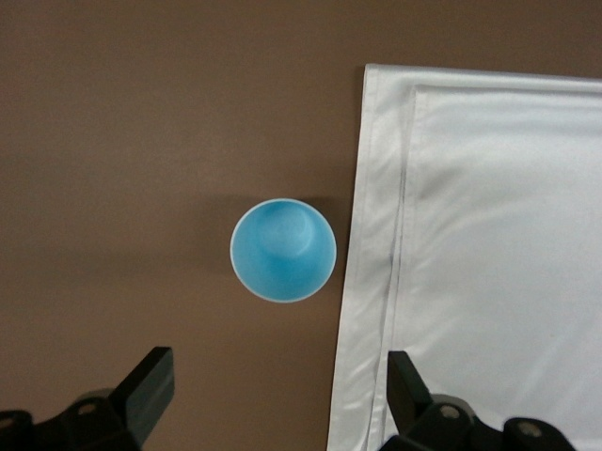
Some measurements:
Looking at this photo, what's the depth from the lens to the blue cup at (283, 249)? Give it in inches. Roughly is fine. That's 14 inches.
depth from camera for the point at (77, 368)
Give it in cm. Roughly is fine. About 36 centimetres.
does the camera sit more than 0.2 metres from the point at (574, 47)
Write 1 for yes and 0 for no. 1
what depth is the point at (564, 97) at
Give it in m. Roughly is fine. Depth: 0.32 metres.
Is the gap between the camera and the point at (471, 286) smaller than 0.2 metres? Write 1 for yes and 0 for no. 0
